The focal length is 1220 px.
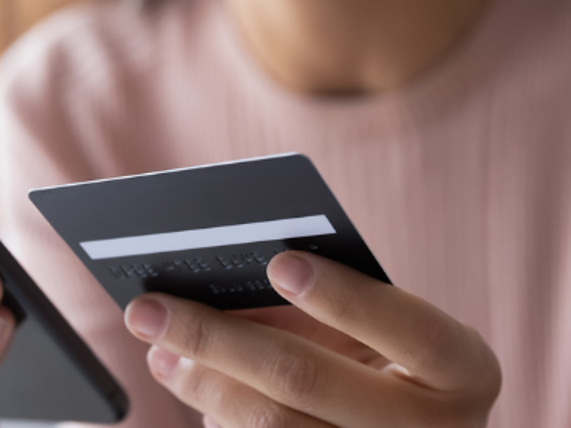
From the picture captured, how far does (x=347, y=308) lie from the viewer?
414mm

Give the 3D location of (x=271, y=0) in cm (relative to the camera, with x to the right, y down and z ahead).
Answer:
(-1, -15, 84)

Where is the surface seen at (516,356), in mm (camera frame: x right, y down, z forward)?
(154, 95, 813)

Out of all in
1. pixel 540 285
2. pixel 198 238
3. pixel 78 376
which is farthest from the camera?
pixel 540 285

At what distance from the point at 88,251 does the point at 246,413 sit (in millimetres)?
86

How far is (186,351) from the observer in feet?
1.47

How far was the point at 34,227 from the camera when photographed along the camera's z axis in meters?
0.86

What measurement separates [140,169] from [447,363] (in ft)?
1.66

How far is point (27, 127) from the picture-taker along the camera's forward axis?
886mm

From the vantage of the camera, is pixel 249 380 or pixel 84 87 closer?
pixel 249 380

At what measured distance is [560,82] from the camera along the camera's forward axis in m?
0.81

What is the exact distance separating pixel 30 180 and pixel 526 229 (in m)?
0.35

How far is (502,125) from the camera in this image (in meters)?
0.82

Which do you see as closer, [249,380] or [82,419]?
[249,380]

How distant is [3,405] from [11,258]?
0.11 m

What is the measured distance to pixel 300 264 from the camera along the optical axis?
0.42 m

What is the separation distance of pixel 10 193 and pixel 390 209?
29 centimetres

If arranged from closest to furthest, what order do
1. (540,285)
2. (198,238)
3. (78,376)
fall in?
(198,238)
(78,376)
(540,285)

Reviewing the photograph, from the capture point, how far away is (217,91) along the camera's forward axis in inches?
34.8

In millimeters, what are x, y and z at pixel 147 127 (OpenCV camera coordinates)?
(-102, -64, 905)

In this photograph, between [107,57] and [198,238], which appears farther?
[107,57]

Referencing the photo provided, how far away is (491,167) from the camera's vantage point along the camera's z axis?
825 millimetres
